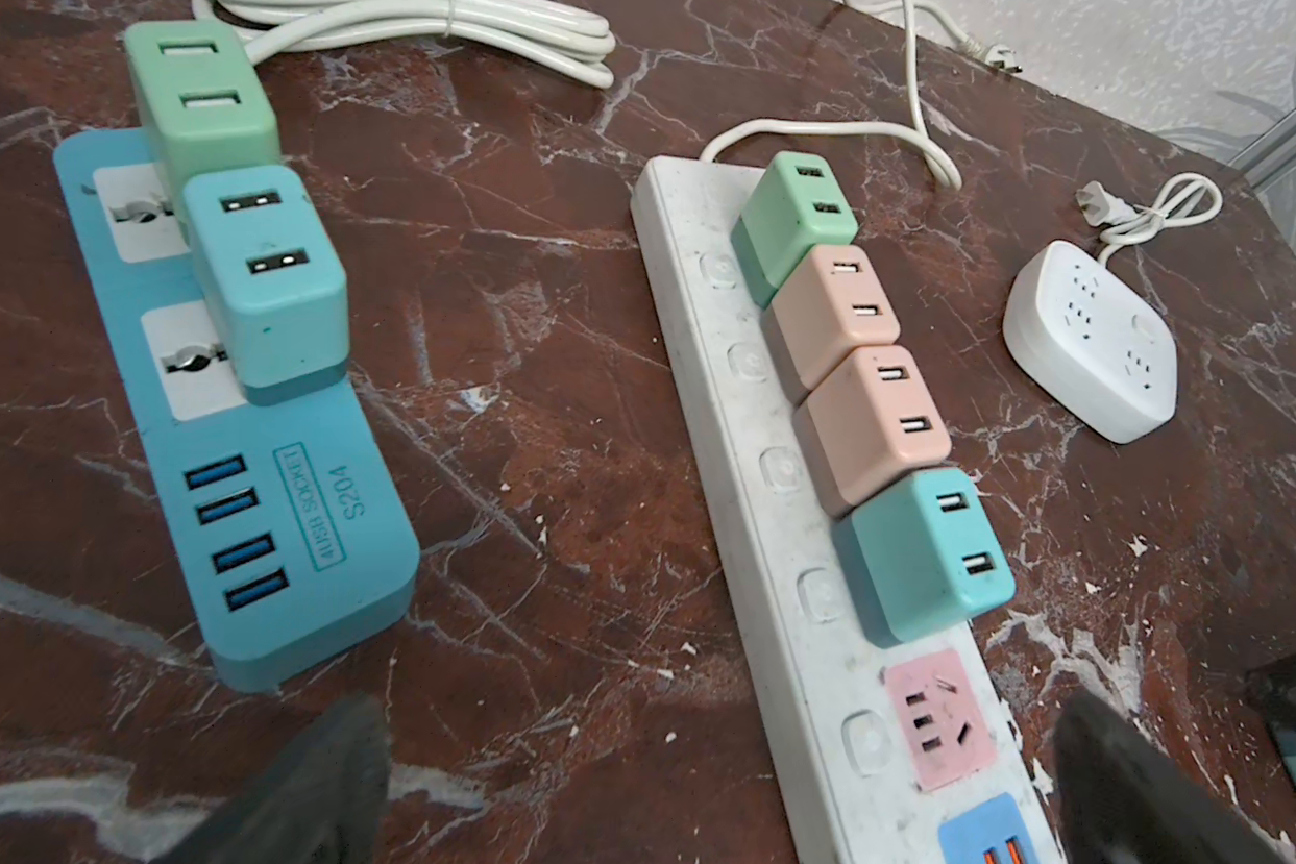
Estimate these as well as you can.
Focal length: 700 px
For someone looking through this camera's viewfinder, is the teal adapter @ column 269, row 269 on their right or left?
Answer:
left
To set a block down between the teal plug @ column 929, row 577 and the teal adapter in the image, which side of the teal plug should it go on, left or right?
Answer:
left
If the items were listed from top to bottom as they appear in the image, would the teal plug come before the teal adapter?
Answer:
no
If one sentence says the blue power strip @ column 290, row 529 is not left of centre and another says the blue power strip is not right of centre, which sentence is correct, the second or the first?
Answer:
the second
